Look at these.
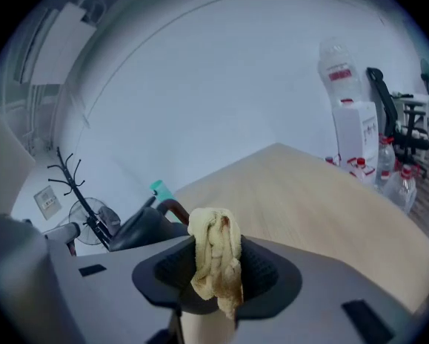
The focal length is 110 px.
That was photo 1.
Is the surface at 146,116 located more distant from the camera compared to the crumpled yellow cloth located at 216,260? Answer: yep
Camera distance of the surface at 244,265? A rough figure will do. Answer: approx. 8 cm
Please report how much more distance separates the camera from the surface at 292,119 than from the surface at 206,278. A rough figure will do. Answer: approx. 67 cm
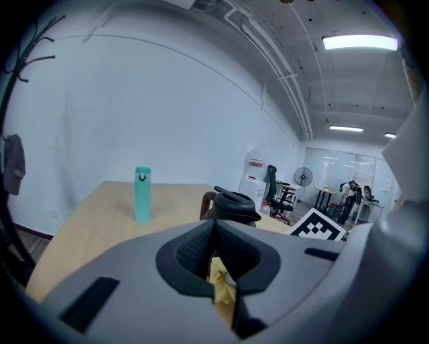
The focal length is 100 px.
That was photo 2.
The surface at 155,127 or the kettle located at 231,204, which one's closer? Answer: the kettle located at 231,204
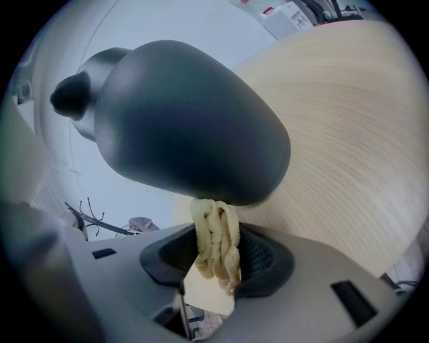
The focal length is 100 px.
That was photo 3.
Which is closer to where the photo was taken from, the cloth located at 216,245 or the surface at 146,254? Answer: the surface at 146,254
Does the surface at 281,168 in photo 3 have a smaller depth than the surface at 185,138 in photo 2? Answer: yep
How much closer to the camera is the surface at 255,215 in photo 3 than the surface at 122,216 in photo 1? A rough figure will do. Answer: 135 cm
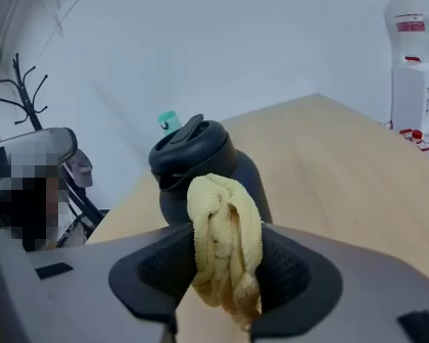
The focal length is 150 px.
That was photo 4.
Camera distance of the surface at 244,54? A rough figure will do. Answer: approx. 73 cm
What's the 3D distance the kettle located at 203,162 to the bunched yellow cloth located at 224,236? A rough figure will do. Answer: approx. 7 cm
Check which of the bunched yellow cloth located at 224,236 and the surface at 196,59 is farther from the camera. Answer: the surface at 196,59
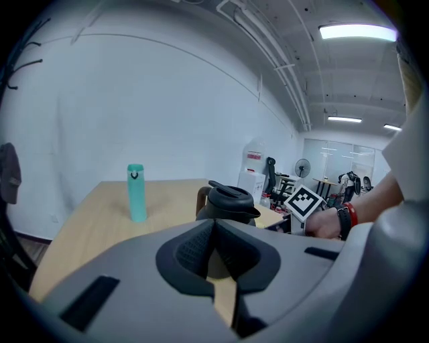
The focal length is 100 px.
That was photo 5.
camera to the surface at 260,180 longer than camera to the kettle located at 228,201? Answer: yep
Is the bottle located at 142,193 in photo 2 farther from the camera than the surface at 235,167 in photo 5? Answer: nope
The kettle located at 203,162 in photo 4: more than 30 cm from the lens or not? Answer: nope
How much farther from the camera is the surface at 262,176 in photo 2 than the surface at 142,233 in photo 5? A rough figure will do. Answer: 174 cm
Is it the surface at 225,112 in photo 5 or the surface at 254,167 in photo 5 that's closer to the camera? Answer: the surface at 225,112 in photo 5
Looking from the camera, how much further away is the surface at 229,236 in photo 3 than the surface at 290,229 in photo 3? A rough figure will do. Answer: approx. 2 cm
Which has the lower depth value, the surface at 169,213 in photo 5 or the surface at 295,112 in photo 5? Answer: the surface at 169,213 in photo 5
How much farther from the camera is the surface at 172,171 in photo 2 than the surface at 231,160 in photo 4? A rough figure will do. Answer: 78 cm
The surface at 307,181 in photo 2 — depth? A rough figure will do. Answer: approx. 361 cm
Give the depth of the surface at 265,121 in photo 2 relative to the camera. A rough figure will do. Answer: approx. 182 cm
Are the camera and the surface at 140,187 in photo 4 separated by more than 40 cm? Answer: yep
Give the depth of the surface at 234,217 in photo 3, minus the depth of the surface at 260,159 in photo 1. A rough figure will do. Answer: -60 cm
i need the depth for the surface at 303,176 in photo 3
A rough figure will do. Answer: approx. 8 cm
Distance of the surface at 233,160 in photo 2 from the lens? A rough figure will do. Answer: approx. 141 cm
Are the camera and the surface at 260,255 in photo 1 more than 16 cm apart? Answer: nope
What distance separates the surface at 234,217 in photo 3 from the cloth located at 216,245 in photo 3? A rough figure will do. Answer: approx. 4 cm
